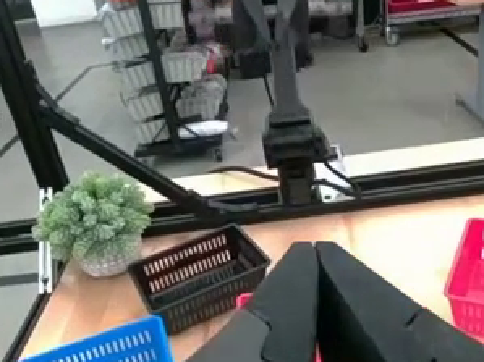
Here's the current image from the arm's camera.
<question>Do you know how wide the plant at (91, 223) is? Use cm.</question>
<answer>13.2 cm or so.</answer>
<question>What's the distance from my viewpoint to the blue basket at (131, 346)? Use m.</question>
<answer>Around 0.561 m.</answer>
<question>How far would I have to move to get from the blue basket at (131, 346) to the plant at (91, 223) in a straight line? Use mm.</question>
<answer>Close to 173 mm.</answer>
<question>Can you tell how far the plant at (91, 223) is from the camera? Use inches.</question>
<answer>25.9 in, roughly.</answer>
